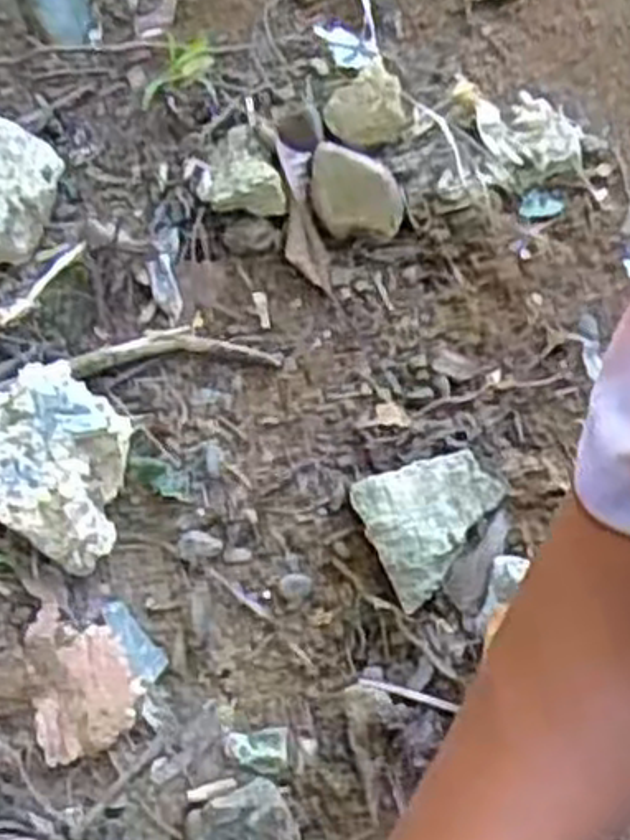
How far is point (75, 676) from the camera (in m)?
0.499
